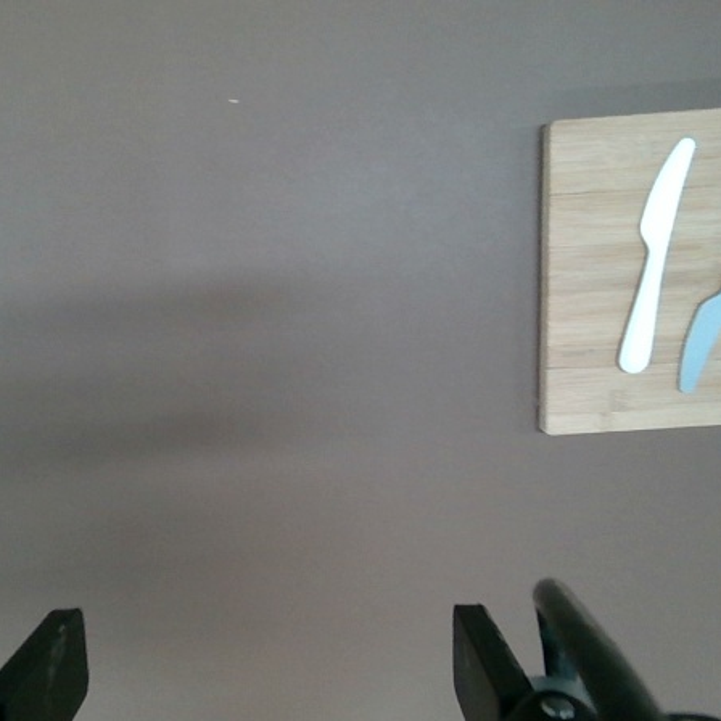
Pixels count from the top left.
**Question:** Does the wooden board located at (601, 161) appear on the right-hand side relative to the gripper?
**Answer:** yes

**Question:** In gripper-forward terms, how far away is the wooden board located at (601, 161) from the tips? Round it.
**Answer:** Around 0.31 metres forward.

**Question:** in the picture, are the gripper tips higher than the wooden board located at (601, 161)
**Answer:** No.

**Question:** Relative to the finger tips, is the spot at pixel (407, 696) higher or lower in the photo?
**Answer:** In the photo, the spot at pixel (407, 696) appears lower than the finger tips.

